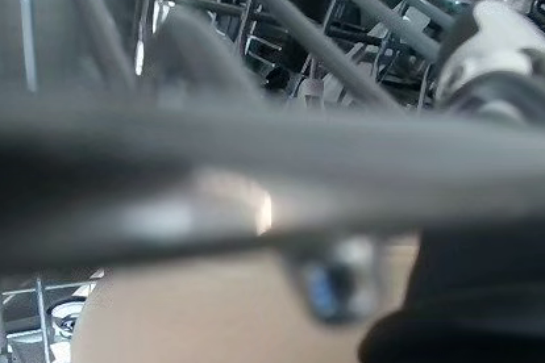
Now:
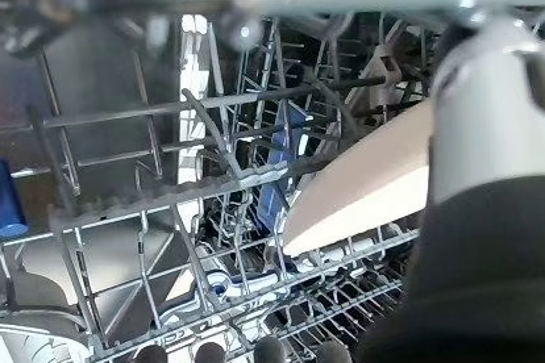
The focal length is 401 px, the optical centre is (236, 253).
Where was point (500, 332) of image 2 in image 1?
on the gripper
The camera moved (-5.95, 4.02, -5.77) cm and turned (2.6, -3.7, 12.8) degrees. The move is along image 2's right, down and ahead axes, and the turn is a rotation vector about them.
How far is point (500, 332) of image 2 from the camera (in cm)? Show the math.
Same point in image 1: it moves with the camera, so can't triangulate
Estimated depth ~ 4.5 cm
